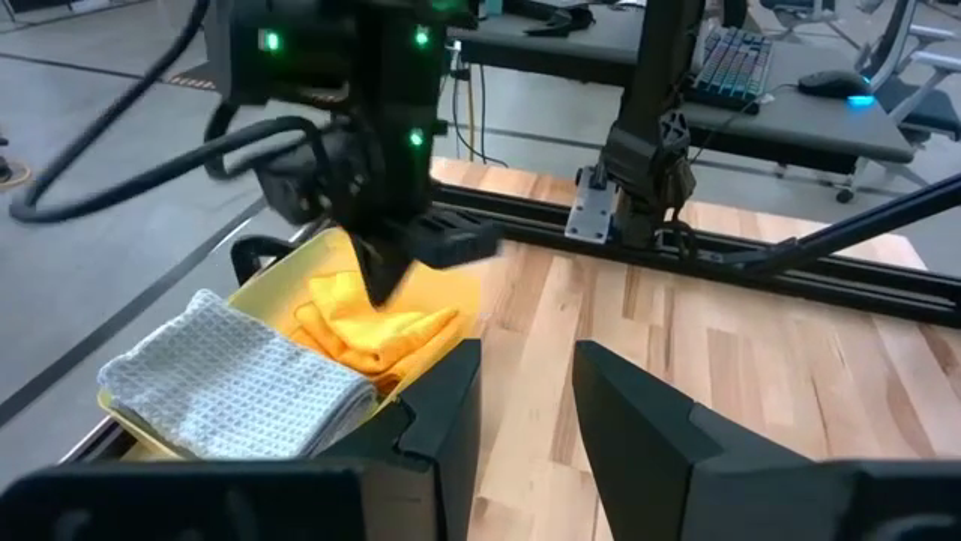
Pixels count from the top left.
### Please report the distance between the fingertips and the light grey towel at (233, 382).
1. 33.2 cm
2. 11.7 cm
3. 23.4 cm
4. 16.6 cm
1

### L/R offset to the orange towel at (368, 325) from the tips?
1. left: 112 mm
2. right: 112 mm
1

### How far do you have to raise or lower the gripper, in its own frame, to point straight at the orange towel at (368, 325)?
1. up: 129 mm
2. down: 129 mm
2

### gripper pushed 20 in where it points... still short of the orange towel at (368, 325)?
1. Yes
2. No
2

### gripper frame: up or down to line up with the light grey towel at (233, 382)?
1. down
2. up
1

